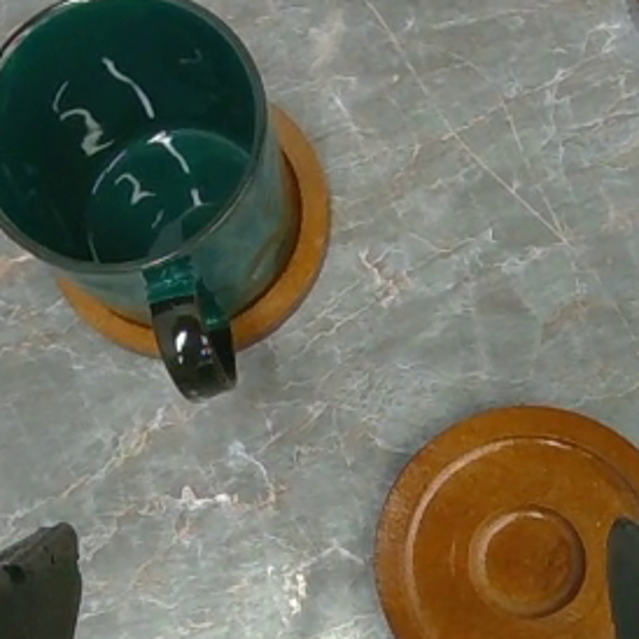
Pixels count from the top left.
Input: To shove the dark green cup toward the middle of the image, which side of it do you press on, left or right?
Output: Left.
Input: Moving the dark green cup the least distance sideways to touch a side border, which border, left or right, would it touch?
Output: Left.
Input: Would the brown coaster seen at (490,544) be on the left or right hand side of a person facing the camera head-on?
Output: Left.
